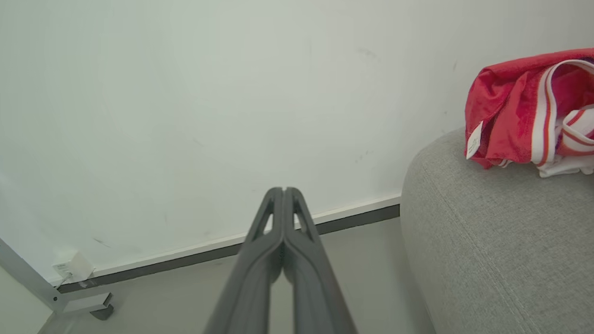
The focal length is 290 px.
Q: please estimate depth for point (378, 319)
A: 21.3 inches.
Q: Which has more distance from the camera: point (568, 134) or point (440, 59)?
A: Point (440, 59).
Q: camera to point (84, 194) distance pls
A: 29.0 inches.
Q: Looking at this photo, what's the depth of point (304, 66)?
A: 22.2 inches.
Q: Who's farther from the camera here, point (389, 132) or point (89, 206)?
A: Point (89, 206).
